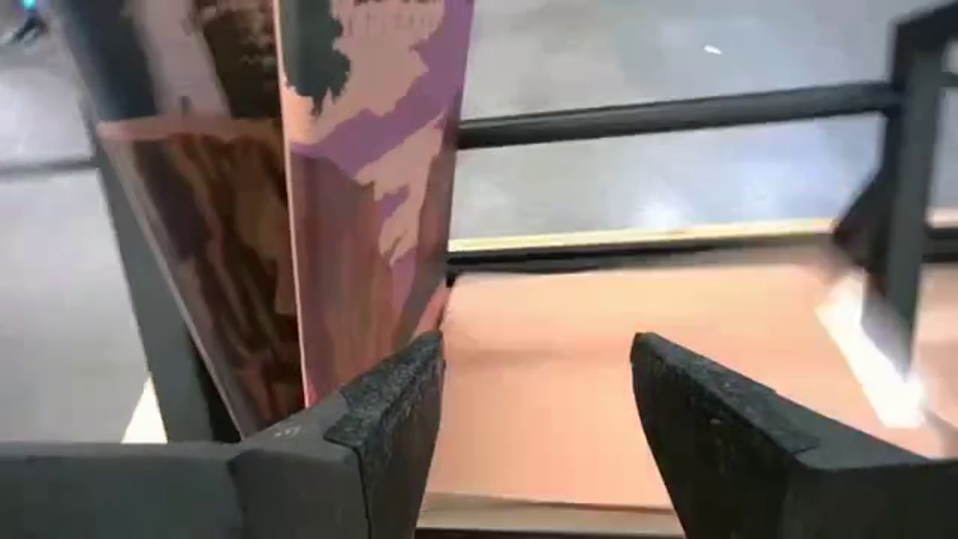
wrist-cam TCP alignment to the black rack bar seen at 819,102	151 millimeters right; 54 millimeters up.
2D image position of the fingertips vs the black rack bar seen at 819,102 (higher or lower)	Lower.
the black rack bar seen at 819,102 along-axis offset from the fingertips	149 millimeters.
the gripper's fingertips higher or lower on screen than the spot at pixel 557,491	Higher.
